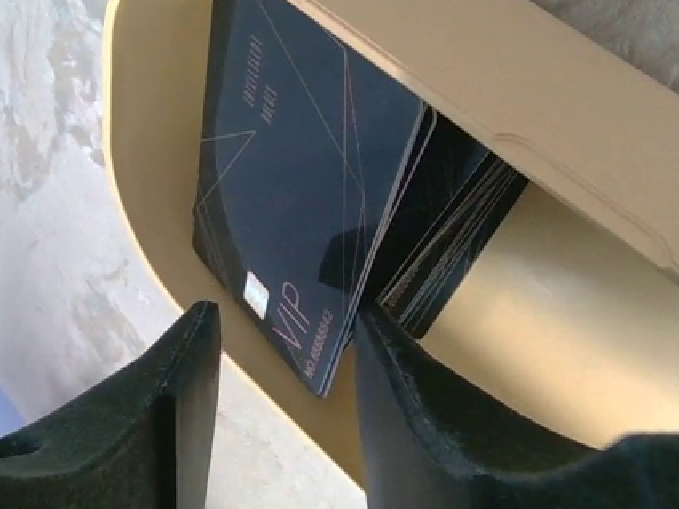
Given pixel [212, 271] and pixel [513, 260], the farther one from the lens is pixel [212, 271].
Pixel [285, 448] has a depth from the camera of 28.2 centimetres.
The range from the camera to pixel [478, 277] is 15.9 centimetres.
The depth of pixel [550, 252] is 14.3 centimetres.
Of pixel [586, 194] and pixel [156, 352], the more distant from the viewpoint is pixel [156, 352].
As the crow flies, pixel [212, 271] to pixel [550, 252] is 8.3 centimetres.
